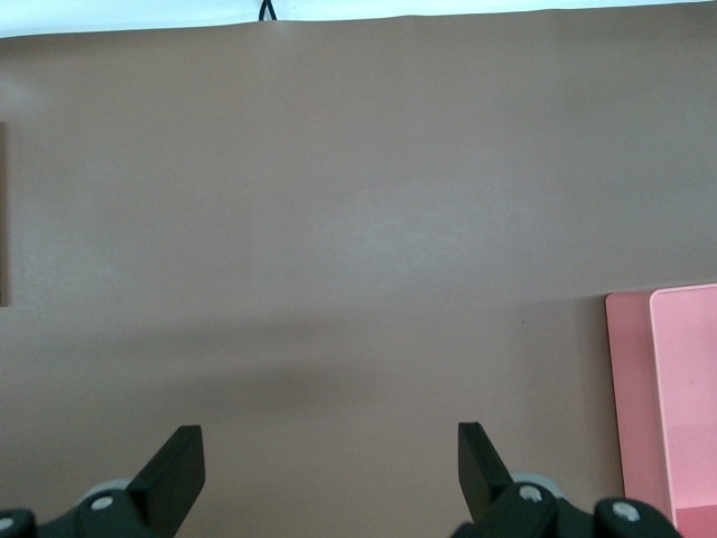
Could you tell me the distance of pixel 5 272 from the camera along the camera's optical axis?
555mm

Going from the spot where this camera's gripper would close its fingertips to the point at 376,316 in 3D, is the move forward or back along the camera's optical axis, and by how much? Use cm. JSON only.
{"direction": "forward", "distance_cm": 40.8}

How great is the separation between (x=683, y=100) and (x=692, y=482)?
1.709 feet

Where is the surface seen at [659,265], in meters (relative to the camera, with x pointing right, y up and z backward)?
(0.407, 0.008, -0.587)

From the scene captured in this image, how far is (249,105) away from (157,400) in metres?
0.40

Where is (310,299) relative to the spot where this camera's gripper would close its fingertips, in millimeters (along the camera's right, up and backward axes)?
(-55, 22, -405)

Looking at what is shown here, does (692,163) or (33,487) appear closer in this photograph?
(33,487)

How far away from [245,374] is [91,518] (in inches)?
18.93

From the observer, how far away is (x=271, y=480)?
561 mm

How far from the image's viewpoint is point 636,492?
1.799ft

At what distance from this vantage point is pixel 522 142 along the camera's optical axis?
0.58 meters

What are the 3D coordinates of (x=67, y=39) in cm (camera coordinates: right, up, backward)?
(-38.5, 30.3, -56.4)

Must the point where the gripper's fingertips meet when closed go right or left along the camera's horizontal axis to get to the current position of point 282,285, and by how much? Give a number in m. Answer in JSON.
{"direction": "left", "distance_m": 0.092}

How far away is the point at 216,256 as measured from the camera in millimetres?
566

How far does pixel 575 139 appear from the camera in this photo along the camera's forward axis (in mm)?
586

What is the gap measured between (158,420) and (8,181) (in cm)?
36.7

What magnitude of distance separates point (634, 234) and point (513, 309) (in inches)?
7.78

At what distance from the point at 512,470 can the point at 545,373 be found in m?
0.14

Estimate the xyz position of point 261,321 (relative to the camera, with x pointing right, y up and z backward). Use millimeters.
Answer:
(-130, -66, -566)

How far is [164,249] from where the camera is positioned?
1.848 ft

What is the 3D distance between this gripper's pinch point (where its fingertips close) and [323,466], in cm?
44.8

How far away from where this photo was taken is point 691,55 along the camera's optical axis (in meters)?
0.59

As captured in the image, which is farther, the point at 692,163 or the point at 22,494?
the point at 692,163

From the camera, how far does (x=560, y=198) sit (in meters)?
0.58
